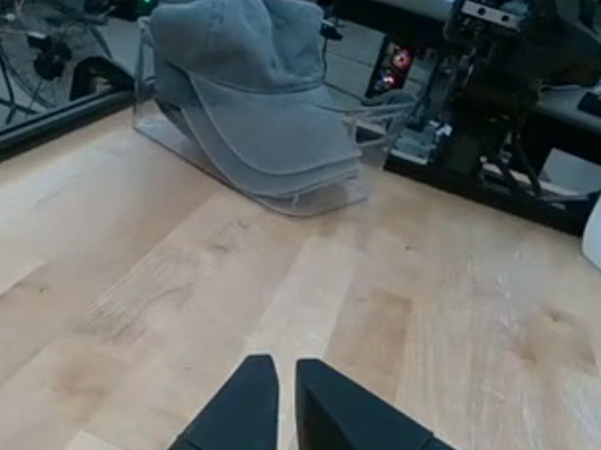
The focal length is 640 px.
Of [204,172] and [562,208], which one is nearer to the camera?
[204,172]

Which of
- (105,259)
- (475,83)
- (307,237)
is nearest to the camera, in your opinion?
(105,259)

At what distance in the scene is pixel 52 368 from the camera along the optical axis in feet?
1.059

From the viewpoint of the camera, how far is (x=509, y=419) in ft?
1.344

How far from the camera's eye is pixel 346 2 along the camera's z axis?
3.934 ft

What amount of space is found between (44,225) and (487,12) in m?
0.400

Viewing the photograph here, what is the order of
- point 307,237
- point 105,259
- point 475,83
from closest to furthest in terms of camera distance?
point 105,259
point 307,237
point 475,83

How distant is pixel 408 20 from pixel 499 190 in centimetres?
54.1

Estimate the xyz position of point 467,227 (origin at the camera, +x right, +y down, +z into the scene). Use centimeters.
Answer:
(16.6, 0.4, 67.6)

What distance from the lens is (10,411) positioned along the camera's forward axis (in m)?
0.289

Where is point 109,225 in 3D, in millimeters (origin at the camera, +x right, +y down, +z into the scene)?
(-144, 1, 469)

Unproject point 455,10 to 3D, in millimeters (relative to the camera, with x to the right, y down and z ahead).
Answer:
(130, -183, 581)

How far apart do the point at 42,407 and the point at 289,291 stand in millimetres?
209

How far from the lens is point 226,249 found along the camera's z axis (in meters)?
0.491

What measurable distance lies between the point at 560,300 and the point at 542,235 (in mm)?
150

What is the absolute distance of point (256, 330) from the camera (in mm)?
410

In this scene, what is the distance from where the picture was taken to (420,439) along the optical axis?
0.075 m

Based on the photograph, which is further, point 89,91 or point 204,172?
point 89,91

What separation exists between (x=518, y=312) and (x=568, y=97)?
0.616m

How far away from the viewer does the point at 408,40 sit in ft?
3.968

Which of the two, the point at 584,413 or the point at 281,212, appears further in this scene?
the point at 281,212

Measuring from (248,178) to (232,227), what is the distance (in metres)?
0.070

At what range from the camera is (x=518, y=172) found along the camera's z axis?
2.636 feet
